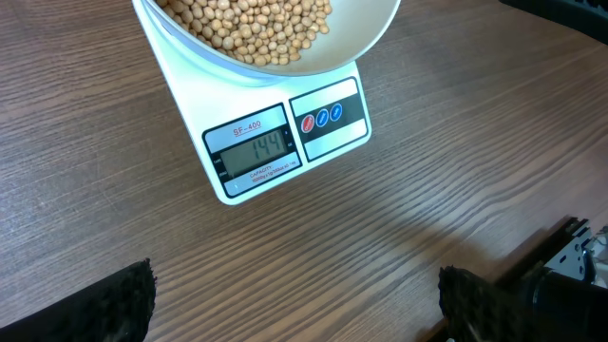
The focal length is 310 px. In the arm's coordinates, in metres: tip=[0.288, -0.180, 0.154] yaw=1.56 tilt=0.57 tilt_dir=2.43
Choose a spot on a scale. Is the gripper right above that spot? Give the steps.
Scale: at (273, 124)
Spot straight below the gripper: (223, 206)
Gap right in the picture ≈ 0.035 m
Gap up in the picture ≈ 0.065 m
Picture right, in the arm's axes = (cos(yaw), sin(yaw)) = (cos(1.56), sin(1.56)) = (0.011, 1.000)
Picture up, in the arm's axes = (-sin(yaw), cos(yaw)) = (-1.000, 0.011)
Move = gap right × picture right + gap up × picture up = 0.035 × (0.011, 1.000) + 0.065 × (-1.000, 0.011) = (-0.065, 0.036) m
New position = tip + move = (0.288, -0.180) + (-0.065, 0.036) = (0.223, -0.144) m
Distance to move = √((-0.065)² + 0.036²) = 0.074 m
Lined up (within 0.02 m)? 0.074 ≥ 0.02, so no
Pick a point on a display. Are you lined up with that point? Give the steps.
Display: at (245, 157)
Spot straight below the gripper: (223, 206)
Gap right in the picture ≈ 0.014 m
Gap up in the picture ≈ 0.040 m
Picture right, in the arm's axes = (cos(yaw), sin(yaw)) = (cos(1.56), sin(1.56)) = (0.011, 1.000)
Picture up, in the arm's axes = (-sin(yaw), cos(yaw)) = (-1.000, 0.011)
Move = gap right × picture right + gap up × picture up = 0.014 × (0.011, 1.000) + 0.040 × (-1.000, 0.011) = (-0.040, 0.014) m
New position = tip + move = (0.288, -0.180) + (-0.040, 0.014) = (0.248, -0.166) m
Distance to move = √((-0.040)² + 0.014²) = 0.042 m
Lined up (within 0.02 m)? 0.042 ≥ 0.02, so no
